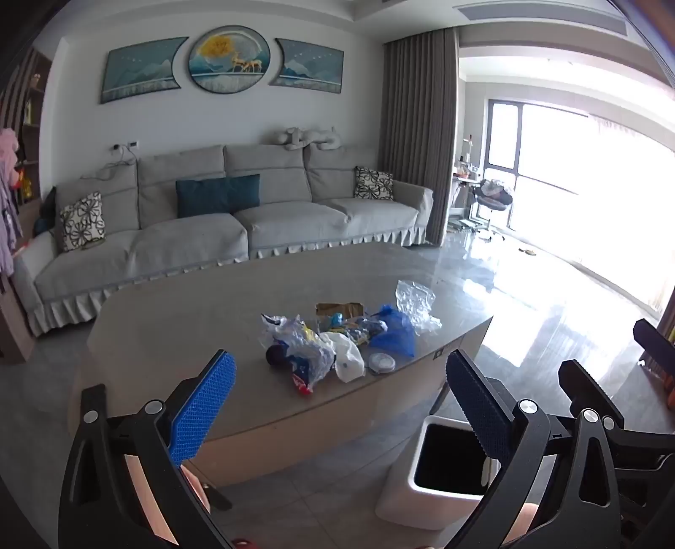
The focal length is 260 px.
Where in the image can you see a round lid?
[382,362]

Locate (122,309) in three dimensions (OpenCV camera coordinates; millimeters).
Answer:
(-676, 79, 596)

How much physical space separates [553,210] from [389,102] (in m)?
2.762

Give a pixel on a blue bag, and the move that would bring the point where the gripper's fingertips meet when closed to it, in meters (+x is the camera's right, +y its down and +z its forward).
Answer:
[394,332], offset (0.124, 0.073, 0.436)

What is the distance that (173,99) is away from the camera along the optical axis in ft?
4.680

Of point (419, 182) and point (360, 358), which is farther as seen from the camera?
point (419, 182)

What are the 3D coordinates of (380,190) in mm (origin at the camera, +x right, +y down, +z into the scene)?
(390, -880, 2323)

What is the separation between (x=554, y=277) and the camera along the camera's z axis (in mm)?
2133

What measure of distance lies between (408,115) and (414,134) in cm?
24.5

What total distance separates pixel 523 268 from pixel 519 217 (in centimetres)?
159.1

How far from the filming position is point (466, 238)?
2.985m

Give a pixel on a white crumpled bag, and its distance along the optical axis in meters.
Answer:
[347,357], 0.483 meters

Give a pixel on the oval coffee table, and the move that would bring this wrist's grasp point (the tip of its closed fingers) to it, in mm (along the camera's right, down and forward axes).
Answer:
(177, 320), offset (-430, 63, 459)

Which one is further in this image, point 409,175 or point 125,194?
point 409,175

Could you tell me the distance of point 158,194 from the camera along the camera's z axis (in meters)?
1.500

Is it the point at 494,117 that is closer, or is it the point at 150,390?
the point at 150,390

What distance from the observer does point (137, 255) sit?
110.9 cm

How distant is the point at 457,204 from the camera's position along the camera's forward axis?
12.033ft

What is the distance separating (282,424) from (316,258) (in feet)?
2.272

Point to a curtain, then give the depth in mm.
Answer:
(417, 139), 2305 mm

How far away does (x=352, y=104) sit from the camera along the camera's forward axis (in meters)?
2.331

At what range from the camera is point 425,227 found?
2360 mm

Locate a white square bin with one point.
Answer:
[446, 460]
